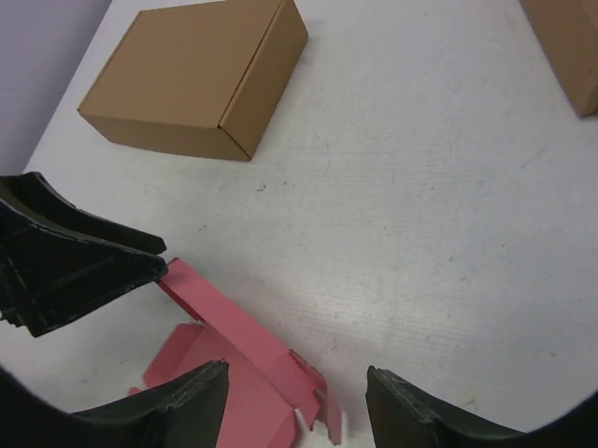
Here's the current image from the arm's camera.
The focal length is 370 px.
Let me know the depth of the point at x=407, y=333. Roughly is fine. 0.27 meters
I'd like the distance from the camera to the point at x=316, y=165. Roughly is fine. 0.35 meters
Straight-line distance, the point at x=404, y=269 to the point at x=510, y=348? Roughly is fine. 0.09 meters
